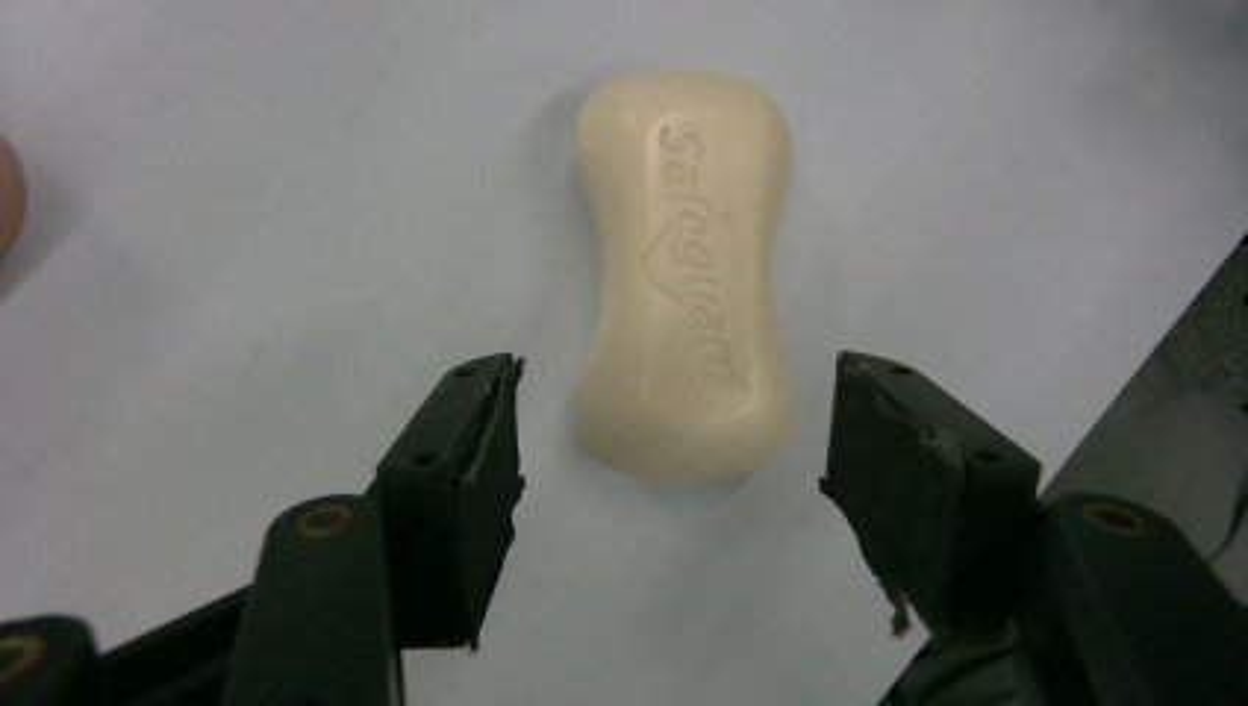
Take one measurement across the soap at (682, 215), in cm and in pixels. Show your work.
Physical size ~ 9.3 cm
Endpoints: (682, 72), (682, 480)
Size in pixels = 480 - 72 = 408 px
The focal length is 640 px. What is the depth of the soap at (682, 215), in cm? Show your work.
Distance = focal length * physical size / size in pixels = 640 * 9.3 / 408 = 14.6 cm
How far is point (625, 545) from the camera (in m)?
0.17
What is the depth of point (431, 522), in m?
0.07
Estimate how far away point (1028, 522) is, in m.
0.07
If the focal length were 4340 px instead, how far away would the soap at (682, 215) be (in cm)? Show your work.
Distance = focal length * physical size / size in pixels = 4340 * 9.3 / 408 = 98.9 cm
